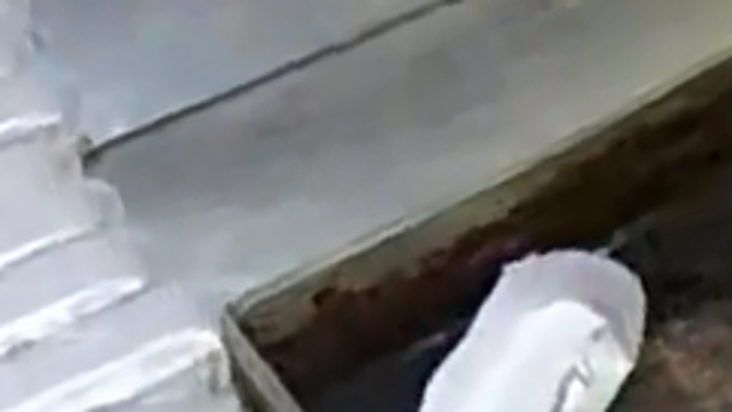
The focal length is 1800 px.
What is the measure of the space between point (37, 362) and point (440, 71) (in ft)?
1.160

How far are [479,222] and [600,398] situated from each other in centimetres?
8.8

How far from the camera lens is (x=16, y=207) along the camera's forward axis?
0.948 metres

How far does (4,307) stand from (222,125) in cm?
23.6

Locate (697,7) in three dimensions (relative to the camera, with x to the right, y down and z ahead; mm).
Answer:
(203, -121, 1120)

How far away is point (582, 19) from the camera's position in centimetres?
110.6

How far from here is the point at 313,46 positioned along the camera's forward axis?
3.786 feet

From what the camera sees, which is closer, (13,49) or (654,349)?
(654,349)

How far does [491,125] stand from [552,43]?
0.238 ft

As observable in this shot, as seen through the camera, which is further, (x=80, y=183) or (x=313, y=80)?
(x=313, y=80)

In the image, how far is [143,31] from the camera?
3.891ft

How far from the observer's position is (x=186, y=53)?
46.02 inches

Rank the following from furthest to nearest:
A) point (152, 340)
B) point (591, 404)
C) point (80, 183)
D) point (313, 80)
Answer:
1. point (313, 80)
2. point (80, 183)
3. point (152, 340)
4. point (591, 404)

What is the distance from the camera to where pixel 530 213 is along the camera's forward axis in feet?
2.377

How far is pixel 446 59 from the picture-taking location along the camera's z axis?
111.0 centimetres

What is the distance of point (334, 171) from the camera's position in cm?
104.6

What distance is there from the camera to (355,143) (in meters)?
1.063

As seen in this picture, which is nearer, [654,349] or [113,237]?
[654,349]

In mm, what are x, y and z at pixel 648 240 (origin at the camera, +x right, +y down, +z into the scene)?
(119, 15, 761)

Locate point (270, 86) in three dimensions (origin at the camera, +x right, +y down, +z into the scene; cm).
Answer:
(-5.8, -7.2, 108.8)

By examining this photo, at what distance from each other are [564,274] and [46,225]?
0.314 metres

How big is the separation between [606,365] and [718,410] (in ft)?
0.187

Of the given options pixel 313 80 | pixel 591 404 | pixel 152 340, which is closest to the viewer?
pixel 591 404
